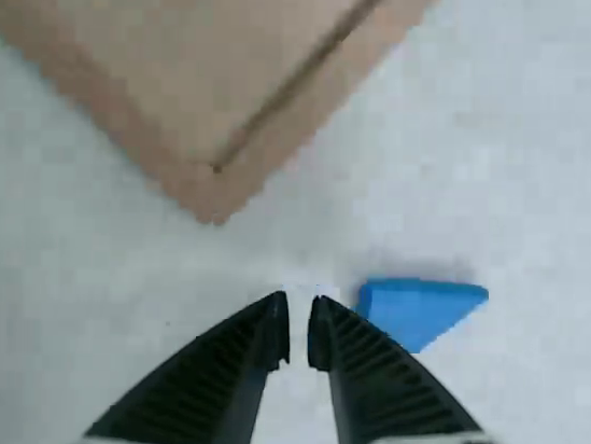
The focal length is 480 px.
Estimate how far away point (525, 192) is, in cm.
13.3
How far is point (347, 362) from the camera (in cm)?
9.8
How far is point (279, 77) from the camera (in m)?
0.122
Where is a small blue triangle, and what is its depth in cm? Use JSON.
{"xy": [414, 310], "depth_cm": 12.9}
